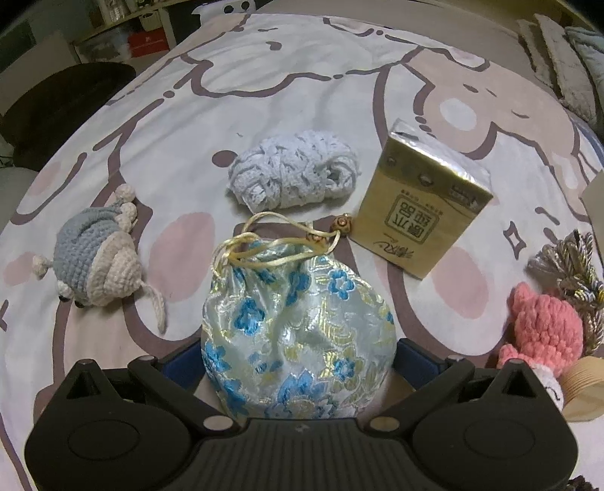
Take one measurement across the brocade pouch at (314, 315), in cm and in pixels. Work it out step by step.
Physical size: about 8.8 cm
Endpoints: (202, 315), (392, 315)
Size in pixels = 392 - 202 = 190 px
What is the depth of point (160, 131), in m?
0.21
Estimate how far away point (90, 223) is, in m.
0.12
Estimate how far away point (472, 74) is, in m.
0.29
